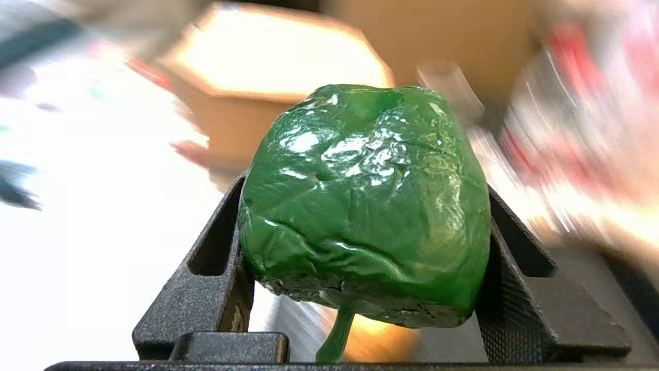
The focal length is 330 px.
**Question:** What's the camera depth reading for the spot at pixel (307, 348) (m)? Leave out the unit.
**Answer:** 0.357

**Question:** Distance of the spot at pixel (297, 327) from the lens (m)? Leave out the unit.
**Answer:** 0.378

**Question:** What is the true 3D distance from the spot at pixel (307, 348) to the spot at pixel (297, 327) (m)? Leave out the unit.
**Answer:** 0.029

